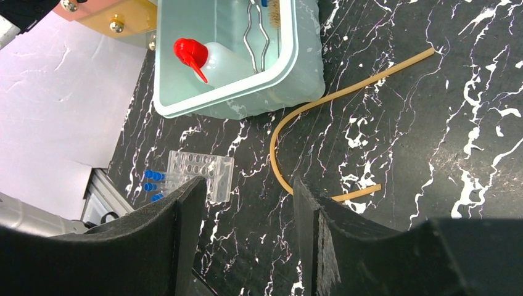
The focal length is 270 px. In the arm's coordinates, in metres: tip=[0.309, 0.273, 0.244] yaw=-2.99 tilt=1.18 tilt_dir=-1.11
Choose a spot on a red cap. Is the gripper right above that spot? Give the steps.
Red cap: pixel (191, 52)
Going straight down, the gripper lands at: (361, 194)
Gap right in the image ≈ -0.155 m
Gap up in the image ≈ 0.177 m
Image right, in the arm's axes = (cos(yaw), sin(yaw)) = (cos(-2.99), sin(-2.99)) = (-0.989, -0.151)
Image up, in the arm's axes = (-sin(yaw), cos(yaw)) = (0.151, -0.989)
Move = gap right × image right + gap up × image up = -0.155 × (-0.989, -0.151) + 0.177 × (0.151, -0.989) = (0.180, -0.152) m
New position = tip + move = (0.309, 0.273) + (0.180, -0.152) = (0.489, 0.121) m
Length of the move = √(0.180² + (-0.152)²) = 0.236 m
Lined up (within 0.02 m)? 0.236 ≥ 0.02, so no
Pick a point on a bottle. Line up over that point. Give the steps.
Bottle: pixel (220, 68)
Going straight down, the gripper lands at: (361, 194)
Gap right in the image ≈ -0.149 m
Gap up in the image ≈ 0.175 m
Image right, in the arm's axes = (cos(yaw), sin(yaw)) = (cos(-2.99), sin(-2.99)) = (-0.989, -0.151)
Image up, in the arm's axes = (-sin(yaw), cos(yaw)) = (0.151, -0.989)
Move = gap right × image right + gap up × image up = -0.149 × (-0.989, -0.151) + 0.175 × (0.151, -0.989) = (0.174, -0.151) m
New position = tip + move = (0.309, 0.273) + (0.174, -0.151) = (0.483, 0.122) m
Length of the move = √(0.174² + (-0.151)²) = 0.230 m
Lined up before the move (within 0.02 m)? 0.230 ≥ 0.02, so no
